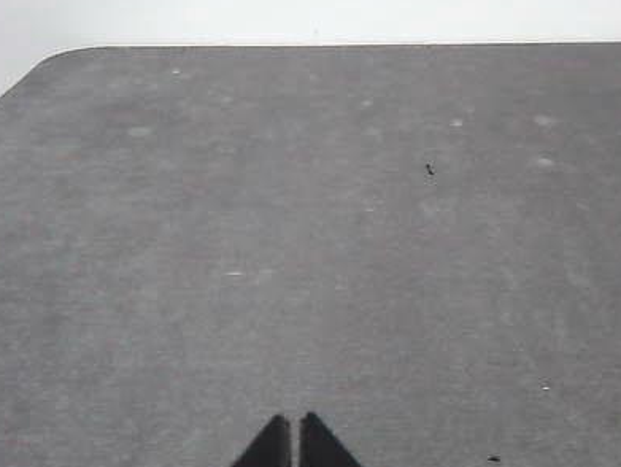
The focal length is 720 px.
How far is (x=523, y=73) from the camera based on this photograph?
63.7cm

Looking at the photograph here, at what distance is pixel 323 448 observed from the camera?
0.11m

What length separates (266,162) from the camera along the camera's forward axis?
0.49m

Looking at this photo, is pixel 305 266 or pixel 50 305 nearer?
pixel 50 305

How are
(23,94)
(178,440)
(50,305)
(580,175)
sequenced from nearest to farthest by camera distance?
(178,440), (50,305), (580,175), (23,94)

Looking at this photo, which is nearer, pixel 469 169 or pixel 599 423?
pixel 599 423

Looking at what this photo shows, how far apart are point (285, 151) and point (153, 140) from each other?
0.10 meters

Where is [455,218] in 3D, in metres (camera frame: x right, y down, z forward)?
(0.084, -0.009, 0.422)

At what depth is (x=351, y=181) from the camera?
1.528 ft

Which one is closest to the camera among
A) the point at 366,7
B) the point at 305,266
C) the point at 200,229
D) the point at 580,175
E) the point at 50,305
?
the point at 50,305

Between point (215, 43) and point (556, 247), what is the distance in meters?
0.44

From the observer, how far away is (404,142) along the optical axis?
0.52 meters

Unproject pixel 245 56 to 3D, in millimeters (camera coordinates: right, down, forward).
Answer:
(-62, -169, 697)

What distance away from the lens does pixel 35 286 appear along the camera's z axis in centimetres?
36.8

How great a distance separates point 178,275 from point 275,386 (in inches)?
3.99

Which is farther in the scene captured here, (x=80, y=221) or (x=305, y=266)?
(x=80, y=221)

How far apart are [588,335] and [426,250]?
0.10 metres

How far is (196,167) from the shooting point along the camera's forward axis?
0.49 metres

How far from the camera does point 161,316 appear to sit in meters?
0.34

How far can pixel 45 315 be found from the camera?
34.6 cm

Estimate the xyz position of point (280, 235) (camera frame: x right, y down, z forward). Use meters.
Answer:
(-0.017, 0.001, 0.408)

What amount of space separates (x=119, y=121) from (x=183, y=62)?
0.489ft

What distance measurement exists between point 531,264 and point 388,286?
0.08 metres
